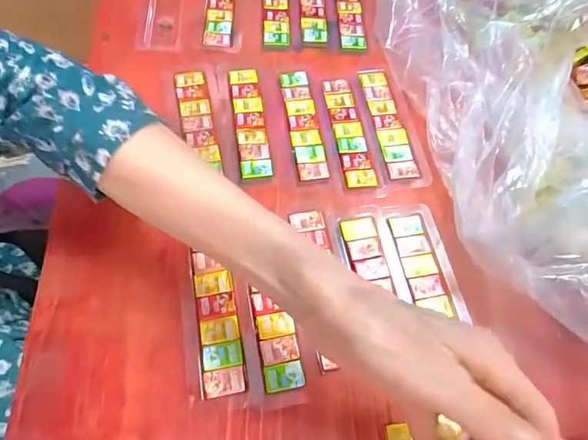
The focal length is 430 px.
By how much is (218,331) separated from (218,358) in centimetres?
1.8

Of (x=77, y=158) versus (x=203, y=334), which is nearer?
(x=77, y=158)

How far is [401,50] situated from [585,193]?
8.74 inches

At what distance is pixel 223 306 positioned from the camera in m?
0.300

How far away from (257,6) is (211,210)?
324mm

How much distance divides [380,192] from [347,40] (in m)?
0.182

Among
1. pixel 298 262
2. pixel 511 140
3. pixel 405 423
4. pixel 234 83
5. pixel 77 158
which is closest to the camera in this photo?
pixel 298 262

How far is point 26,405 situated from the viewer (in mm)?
270

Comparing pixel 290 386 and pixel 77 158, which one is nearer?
pixel 77 158

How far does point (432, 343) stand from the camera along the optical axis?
0.185 metres

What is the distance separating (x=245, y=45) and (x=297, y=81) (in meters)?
0.070

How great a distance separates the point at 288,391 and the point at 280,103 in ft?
0.805

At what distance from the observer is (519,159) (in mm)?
322

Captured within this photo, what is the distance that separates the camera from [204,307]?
0.299 meters

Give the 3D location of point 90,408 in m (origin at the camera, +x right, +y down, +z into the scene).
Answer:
(-0.130, 0.121, 0.274)

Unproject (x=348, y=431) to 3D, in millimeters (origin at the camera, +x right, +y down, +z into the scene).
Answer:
(35, 136, 277)

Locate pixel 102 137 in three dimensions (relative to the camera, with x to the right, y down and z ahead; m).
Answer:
(-0.101, -0.044, 0.226)

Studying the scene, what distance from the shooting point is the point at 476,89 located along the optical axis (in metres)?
0.363

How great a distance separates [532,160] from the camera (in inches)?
12.62

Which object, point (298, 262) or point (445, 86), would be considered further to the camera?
point (445, 86)

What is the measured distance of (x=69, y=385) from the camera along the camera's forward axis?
27.8cm

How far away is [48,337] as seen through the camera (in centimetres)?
28.8

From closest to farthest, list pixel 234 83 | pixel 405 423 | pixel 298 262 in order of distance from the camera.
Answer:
pixel 298 262, pixel 405 423, pixel 234 83
